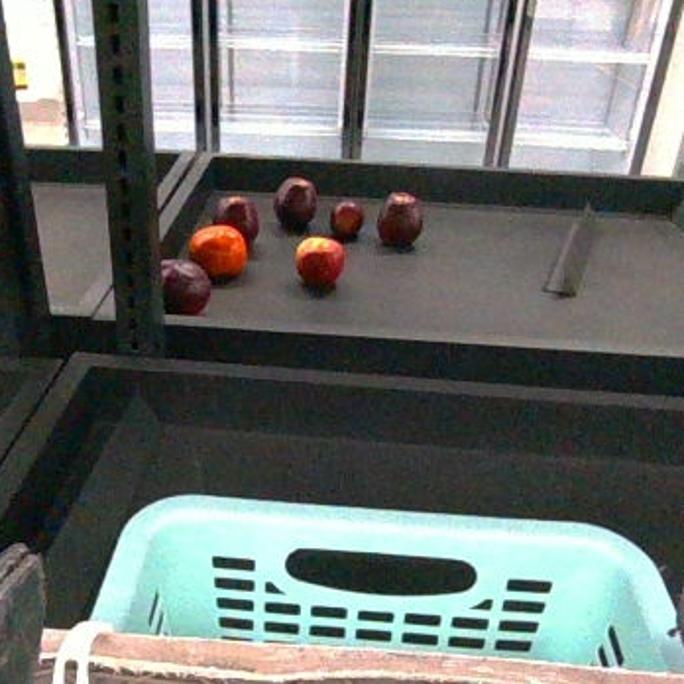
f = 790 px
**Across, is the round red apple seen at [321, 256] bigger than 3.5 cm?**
Yes

